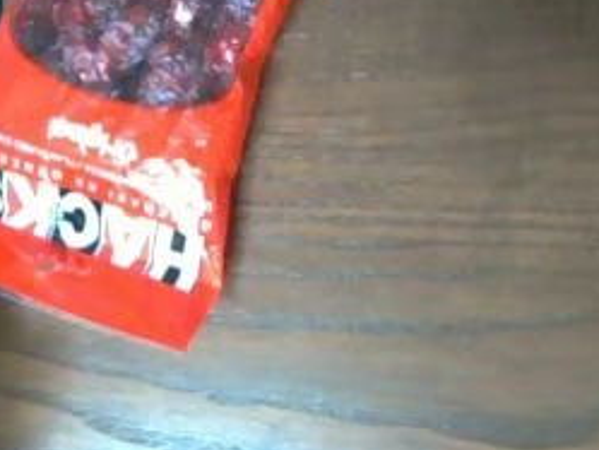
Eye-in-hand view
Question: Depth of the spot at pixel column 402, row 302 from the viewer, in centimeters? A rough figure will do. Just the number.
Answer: 26

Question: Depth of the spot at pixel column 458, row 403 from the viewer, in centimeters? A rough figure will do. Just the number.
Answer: 26

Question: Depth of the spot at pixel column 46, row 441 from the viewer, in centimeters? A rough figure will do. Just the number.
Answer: 28

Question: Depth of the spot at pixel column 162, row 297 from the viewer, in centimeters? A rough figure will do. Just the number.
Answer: 26

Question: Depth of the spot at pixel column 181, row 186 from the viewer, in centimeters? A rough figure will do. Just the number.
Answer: 25

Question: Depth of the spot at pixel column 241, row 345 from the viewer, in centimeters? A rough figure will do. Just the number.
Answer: 27

